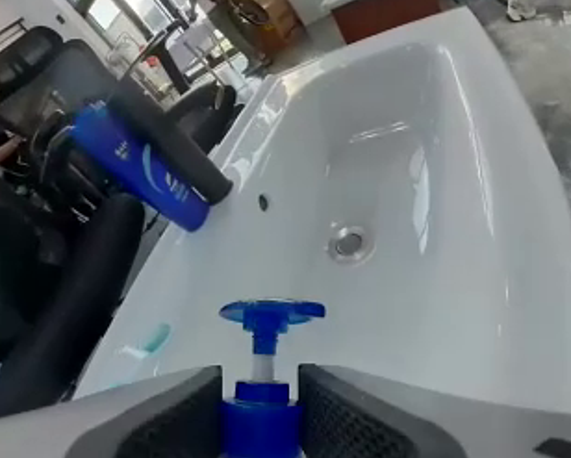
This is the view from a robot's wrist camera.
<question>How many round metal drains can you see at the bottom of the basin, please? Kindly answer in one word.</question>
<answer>One</answer>
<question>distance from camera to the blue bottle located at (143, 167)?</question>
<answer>Measured from the camera, the blue bottle located at (143, 167) is 29 cm away.</answer>
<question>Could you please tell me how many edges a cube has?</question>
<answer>A cube has twelve edges.</answer>
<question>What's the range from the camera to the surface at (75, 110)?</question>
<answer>The picture puts the surface at (75, 110) at a depth of 88 cm.</answer>
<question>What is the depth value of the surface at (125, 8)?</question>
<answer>From where the picture was taken, the surface at (125, 8) is about 344 cm away.</answer>
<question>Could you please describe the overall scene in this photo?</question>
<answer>A gripper with dark textured pads is holding an object with a pump top beside a glossy, white basin. Another container and a dark cylindrical object stand on the basin's left rim. The background is a cluttered indoor space with dark furniture, boxes and bright windows.</answer>
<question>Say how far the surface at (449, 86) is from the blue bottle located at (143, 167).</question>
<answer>The estimated distance from the blue bottle located at (143, 167) to the surface at (449, 86) is 37 cm.</answer>
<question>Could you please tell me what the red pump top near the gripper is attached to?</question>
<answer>The pump top is blue, not red; it's on a blue bottle.</answer>
